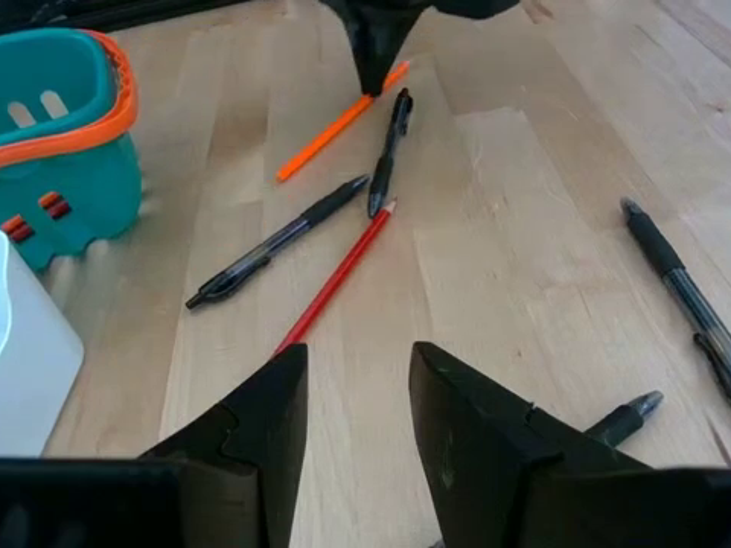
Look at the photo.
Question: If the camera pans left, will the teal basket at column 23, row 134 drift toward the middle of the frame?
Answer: yes

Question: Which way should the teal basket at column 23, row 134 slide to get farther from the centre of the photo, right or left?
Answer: left

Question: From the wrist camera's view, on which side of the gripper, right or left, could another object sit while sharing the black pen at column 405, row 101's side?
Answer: right

